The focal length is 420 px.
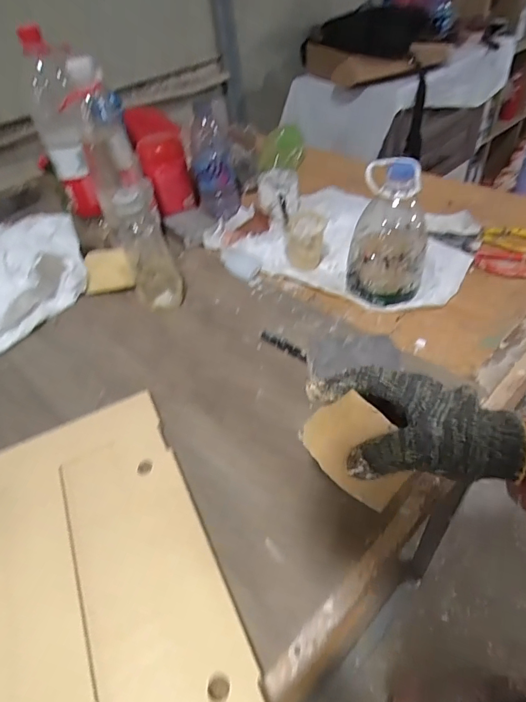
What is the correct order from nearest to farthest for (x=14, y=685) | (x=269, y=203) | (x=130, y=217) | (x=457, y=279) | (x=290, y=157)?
(x=14, y=685), (x=130, y=217), (x=457, y=279), (x=269, y=203), (x=290, y=157)

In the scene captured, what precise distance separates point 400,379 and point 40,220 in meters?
0.589

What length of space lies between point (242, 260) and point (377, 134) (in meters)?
0.890

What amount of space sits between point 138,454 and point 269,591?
6.99 inches

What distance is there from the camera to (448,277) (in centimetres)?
58.0

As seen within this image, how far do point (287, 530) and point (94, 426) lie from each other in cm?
23.3

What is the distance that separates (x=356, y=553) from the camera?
346mm

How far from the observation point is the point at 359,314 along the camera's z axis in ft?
1.841

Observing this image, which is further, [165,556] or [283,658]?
[165,556]

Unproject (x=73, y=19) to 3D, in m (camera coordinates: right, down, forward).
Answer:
(-0.560, -0.983, 1.244)

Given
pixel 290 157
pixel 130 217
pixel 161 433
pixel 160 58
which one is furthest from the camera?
pixel 160 58

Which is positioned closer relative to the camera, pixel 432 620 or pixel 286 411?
pixel 286 411

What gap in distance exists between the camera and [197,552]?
347 mm

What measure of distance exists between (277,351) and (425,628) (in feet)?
2.896

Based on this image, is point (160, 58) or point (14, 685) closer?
point (14, 685)

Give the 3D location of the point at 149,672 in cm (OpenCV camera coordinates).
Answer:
(-7.9, 22.5, 29.4)

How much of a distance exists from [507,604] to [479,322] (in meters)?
0.859

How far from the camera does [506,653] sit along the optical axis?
950 millimetres

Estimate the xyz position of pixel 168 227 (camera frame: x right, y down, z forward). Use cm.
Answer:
(-17.0, -22.0, 74.9)

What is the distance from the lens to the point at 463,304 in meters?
0.550

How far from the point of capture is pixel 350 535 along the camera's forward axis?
353 mm

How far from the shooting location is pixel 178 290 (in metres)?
0.604

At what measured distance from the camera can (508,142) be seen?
7.178 ft
